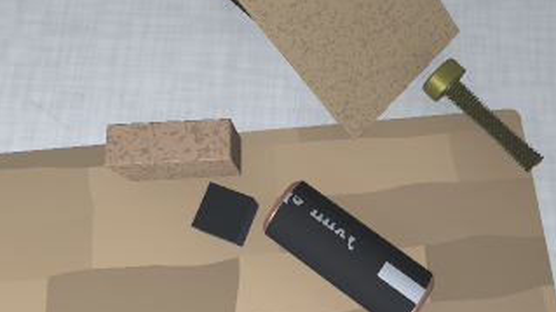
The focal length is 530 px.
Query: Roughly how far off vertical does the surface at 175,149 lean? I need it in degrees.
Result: 90°
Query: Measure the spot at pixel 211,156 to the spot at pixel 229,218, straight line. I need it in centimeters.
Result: 5.2 cm
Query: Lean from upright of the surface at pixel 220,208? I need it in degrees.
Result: 90°
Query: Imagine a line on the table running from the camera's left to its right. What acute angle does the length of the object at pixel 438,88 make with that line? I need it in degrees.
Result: 48°
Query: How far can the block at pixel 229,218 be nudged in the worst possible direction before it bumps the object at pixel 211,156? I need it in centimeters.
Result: 1.2 cm
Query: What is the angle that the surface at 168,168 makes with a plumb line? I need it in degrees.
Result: 2°
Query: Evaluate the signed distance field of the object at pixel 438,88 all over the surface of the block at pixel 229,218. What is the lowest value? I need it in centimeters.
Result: 17.5 cm
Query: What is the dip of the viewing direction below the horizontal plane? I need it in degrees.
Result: 74°
